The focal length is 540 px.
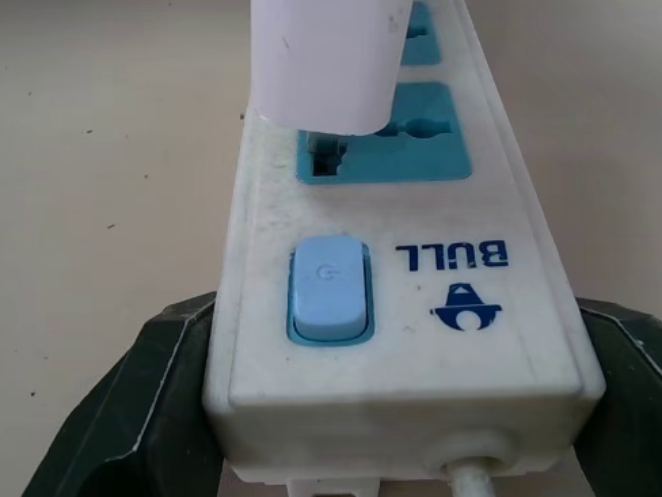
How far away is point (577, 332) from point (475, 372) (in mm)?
16

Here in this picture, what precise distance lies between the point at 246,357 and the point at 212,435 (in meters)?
0.012

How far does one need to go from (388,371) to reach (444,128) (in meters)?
0.055

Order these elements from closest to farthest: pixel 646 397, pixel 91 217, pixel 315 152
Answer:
1. pixel 646 397
2. pixel 315 152
3. pixel 91 217

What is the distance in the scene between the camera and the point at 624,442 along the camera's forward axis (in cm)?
6.8

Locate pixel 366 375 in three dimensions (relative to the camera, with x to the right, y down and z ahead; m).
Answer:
(0.005, 0.017, 0.070)

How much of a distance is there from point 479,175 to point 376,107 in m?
0.024

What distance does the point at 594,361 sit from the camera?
0.071m

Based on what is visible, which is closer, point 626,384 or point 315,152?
point 626,384

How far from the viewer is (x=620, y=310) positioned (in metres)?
0.077

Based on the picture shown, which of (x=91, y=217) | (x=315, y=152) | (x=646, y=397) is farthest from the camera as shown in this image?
(x=91, y=217)

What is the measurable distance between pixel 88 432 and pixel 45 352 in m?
0.062

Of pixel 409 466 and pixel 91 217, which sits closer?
pixel 409 466

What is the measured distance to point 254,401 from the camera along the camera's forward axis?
69 mm

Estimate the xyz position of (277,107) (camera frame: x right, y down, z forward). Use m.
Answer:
(-0.008, -0.021, 0.082)

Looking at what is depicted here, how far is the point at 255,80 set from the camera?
8.2cm

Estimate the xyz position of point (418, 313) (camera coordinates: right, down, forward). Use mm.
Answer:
(13, 9, 76)

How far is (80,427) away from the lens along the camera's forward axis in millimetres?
61

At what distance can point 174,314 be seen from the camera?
81mm

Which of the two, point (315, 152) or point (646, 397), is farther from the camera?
point (315, 152)

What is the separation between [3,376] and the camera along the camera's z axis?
10.9 cm

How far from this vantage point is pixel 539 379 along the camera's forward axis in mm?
68

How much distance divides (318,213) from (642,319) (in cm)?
5.1
